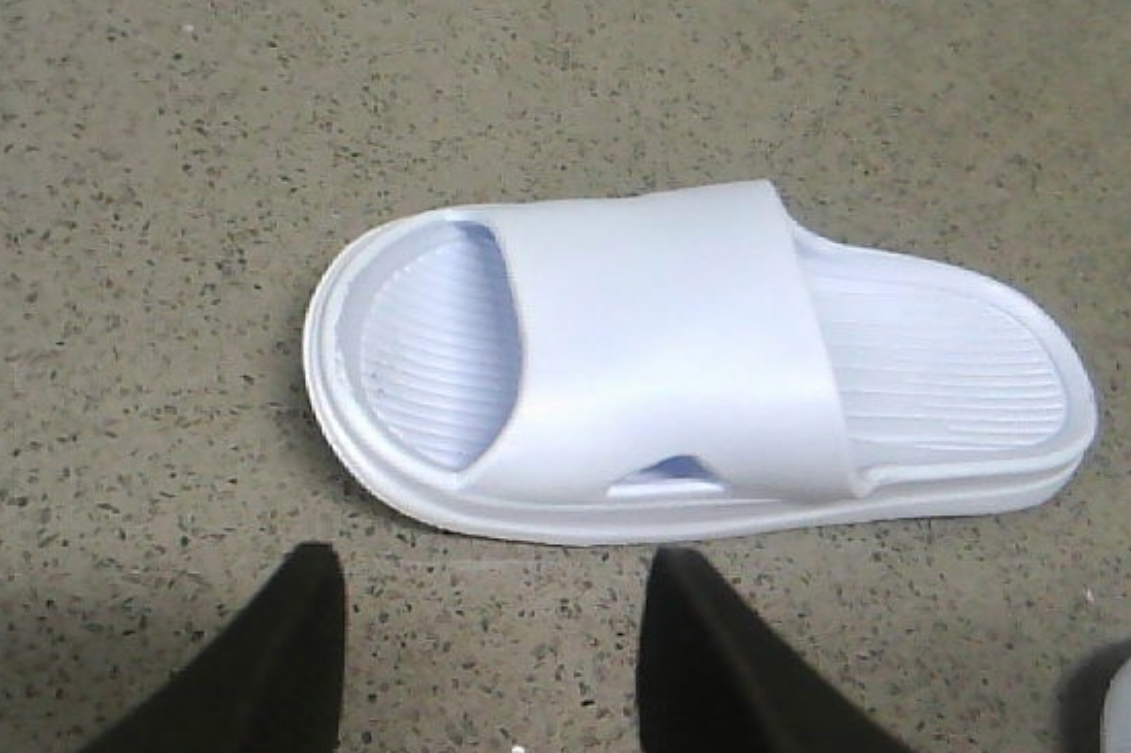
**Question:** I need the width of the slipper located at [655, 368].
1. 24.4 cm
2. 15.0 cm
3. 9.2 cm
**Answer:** 3

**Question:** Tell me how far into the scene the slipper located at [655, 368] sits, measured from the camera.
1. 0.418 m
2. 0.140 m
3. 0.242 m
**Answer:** 3

